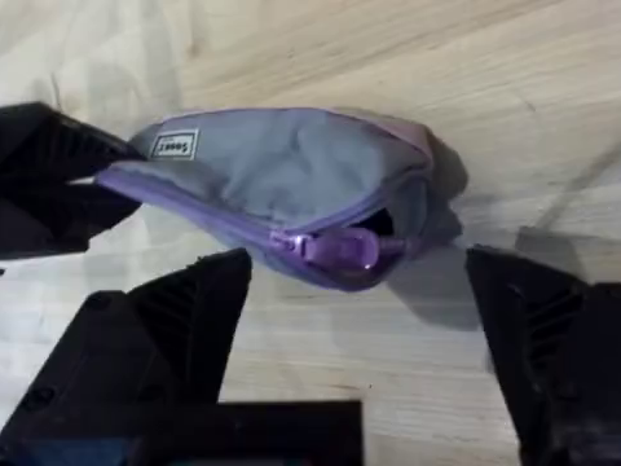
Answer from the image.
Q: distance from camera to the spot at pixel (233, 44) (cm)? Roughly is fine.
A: around 34 cm
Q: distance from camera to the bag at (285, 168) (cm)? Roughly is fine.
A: around 25 cm
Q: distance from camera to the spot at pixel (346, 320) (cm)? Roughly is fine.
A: around 31 cm
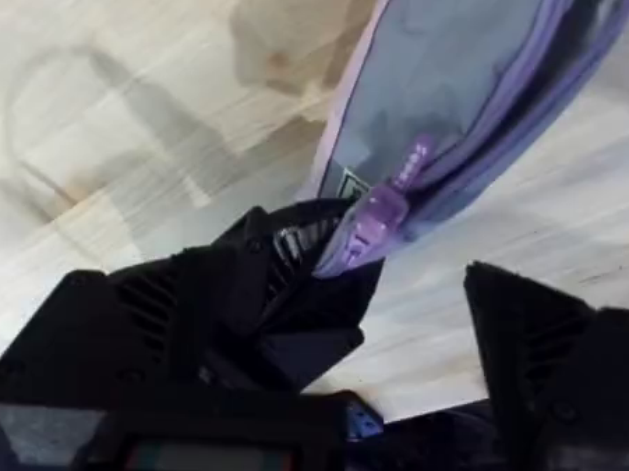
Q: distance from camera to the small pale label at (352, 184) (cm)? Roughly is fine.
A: around 26 cm
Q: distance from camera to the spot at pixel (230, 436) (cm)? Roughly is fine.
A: around 10 cm
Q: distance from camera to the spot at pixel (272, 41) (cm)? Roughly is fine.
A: around 27 cm
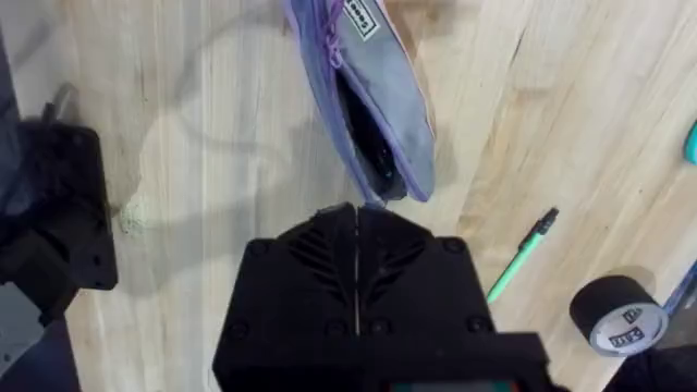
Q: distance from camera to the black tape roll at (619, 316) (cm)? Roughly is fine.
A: around 47 cm
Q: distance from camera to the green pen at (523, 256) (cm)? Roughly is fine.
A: around 47 cm
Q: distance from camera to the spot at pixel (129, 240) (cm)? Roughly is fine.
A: around 45 cm
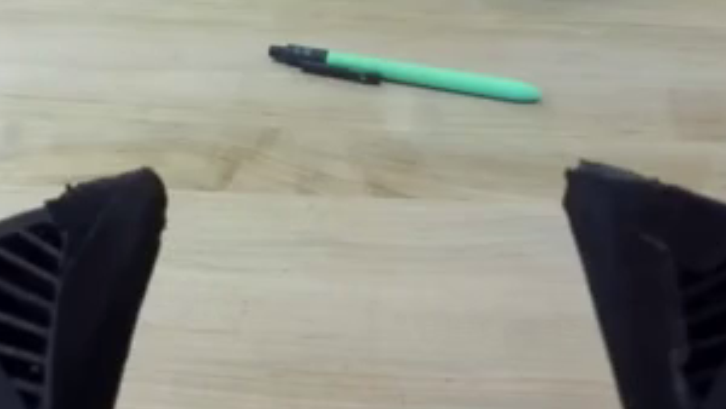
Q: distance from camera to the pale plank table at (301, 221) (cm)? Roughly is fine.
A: around 39 cm
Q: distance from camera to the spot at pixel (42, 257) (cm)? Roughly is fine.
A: around 16 cm
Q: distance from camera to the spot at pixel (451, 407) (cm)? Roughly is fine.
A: around 33 cm
